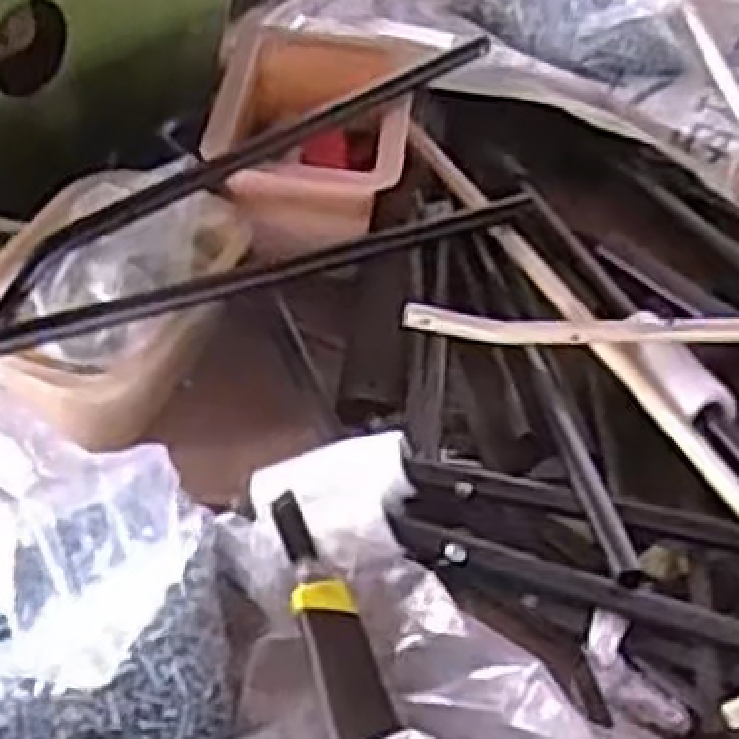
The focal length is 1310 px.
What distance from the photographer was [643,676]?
690mm

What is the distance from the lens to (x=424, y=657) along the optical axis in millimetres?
669

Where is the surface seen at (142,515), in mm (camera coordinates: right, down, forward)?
(-117, 75, 669)

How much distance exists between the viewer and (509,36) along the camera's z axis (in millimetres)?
1260

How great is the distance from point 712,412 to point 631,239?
0.653ft

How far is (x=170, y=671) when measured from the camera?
2.120ft

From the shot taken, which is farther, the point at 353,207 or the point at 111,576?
the point at 353,207

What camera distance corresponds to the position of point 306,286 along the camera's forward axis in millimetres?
876

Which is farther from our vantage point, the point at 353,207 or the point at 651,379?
the point at 353,207

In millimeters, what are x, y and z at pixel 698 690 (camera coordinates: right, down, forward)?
(170, 166, 665)

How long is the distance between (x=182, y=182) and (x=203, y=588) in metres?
0.30

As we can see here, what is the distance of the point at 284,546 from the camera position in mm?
691

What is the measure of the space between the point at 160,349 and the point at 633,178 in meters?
0.42

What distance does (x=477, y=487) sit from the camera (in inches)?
28.78

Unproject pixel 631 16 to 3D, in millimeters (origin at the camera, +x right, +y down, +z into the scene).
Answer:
(246, -328, 1253)

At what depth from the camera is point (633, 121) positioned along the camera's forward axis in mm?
1085

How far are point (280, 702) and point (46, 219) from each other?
355 millimetres

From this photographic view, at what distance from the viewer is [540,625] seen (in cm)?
69.7

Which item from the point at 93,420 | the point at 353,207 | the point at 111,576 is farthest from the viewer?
the point at 353,207

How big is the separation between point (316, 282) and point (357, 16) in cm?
42.2

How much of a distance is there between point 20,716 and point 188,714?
83mm

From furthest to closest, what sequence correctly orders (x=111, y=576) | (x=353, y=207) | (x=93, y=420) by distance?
(x=353, y=207) > (x=93, y=420) > (x=111, y=576)
